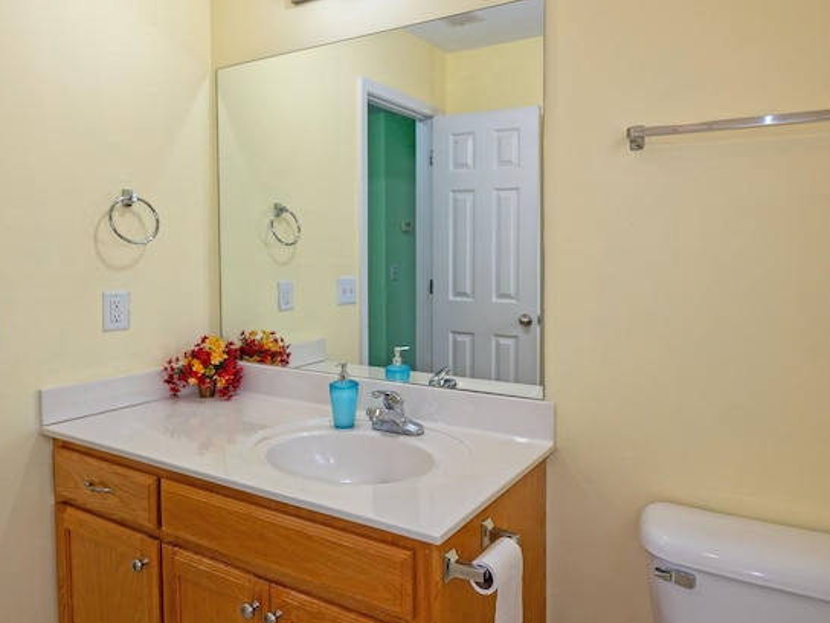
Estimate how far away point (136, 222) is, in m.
1.879
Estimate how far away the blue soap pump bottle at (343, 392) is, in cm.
169.0
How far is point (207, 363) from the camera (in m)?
2.008
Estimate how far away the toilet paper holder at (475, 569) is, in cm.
110.4
